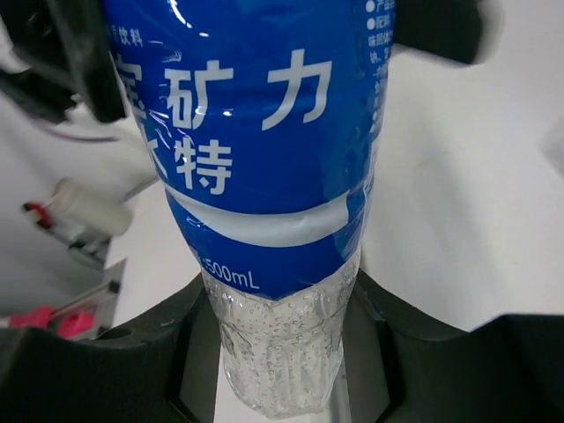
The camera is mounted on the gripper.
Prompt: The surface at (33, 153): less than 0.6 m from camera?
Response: No.

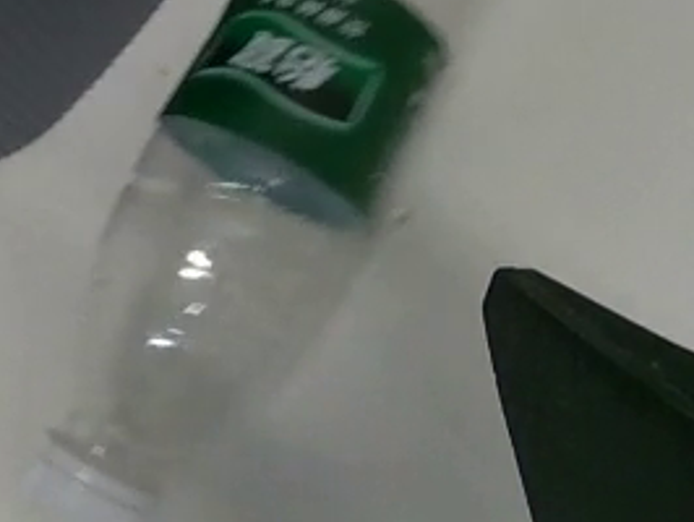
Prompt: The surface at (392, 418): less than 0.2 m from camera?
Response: No.

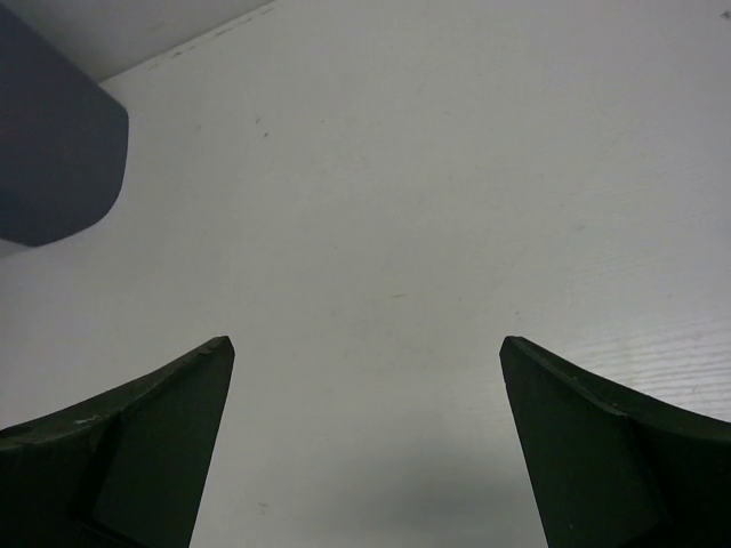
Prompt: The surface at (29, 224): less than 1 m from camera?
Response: Yes.

